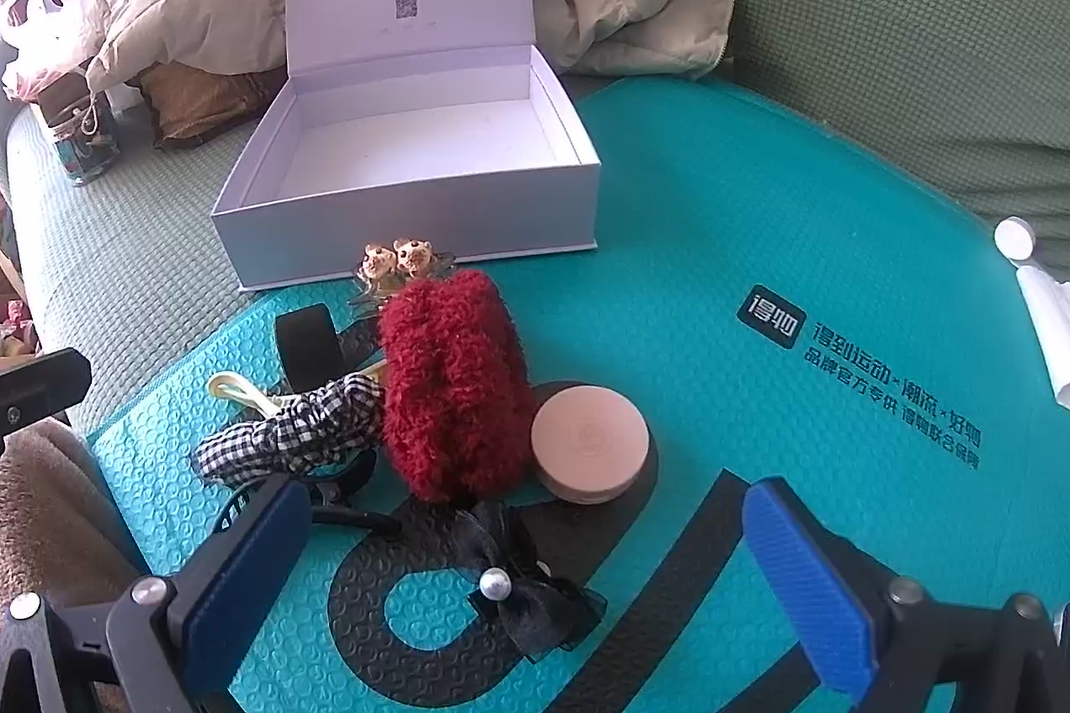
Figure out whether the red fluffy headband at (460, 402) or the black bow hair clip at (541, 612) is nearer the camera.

black bow hair clip

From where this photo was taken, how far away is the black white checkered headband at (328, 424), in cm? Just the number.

19.3

